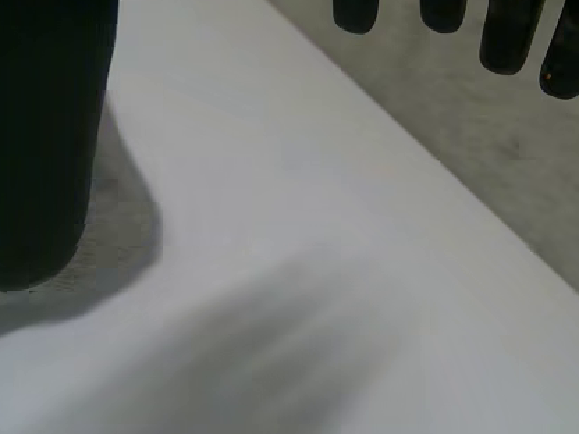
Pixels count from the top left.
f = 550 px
What is the depth value of pixel 370,355? Round it. That's 34 cm.
Which is the more faraway one, pixel 482,352 or pixel 411,11? Pixel 411,11 is further away.
Determine the additional camera distance of pixel 298,54 over pixel 537,77. Round it. Around 9 cm, I think.
Answer this for the image: pixel 578,238 closer to the camera than pixel 284,36? Yes.
Please compute the straight-line distance between pixel 482,352 and pixel 298,54. Round it. About 41 cm.
